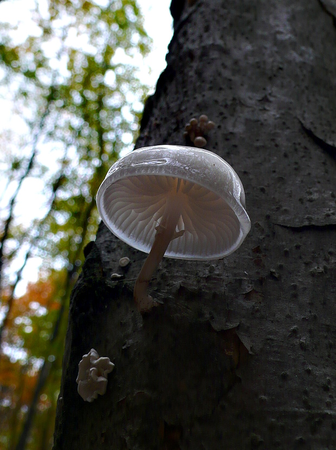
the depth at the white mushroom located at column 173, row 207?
approximately 8.2 inches
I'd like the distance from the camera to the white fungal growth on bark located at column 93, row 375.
approximately 7.6 inches
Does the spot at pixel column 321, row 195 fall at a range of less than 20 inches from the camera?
yes
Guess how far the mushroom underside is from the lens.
approximately 8.9 inches
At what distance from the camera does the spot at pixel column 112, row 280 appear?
approximately 8.7 inches
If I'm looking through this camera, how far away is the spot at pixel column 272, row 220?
approximately 8.8 inches
